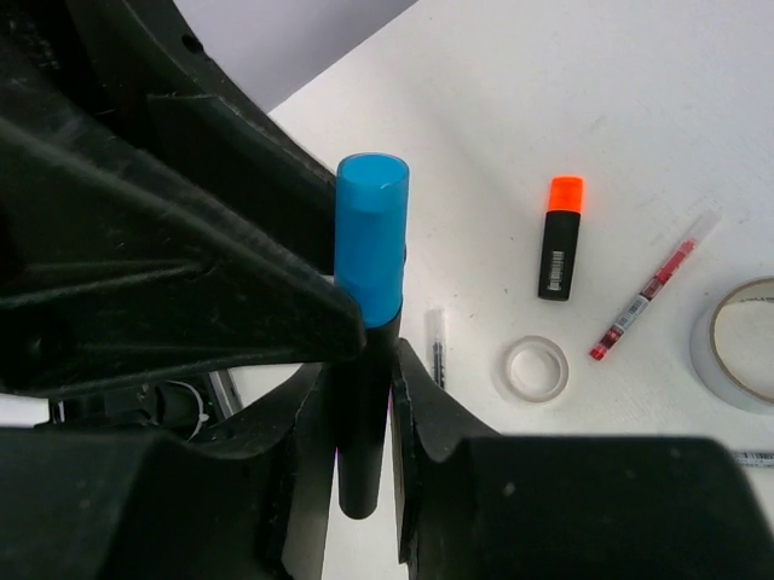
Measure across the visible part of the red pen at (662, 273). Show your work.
Actual size ≈ 14.7 cm
Edges: (593, 359), (711, 214)
Apparent size = √((711 − 593)² + (359 − 214)²) = 187 px
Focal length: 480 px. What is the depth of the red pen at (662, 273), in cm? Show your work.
Depth = focal length × actual size / apparent size = 480 × 14.7 / 187 = 37.7 cm
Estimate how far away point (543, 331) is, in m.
0.381
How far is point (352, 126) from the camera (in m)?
0.507
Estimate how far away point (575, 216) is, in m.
0.383
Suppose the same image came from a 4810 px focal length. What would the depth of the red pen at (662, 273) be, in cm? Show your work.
Depth = focal length × actual size / apparent size = 4810 × 14.7 / 187 = 378.1 cm
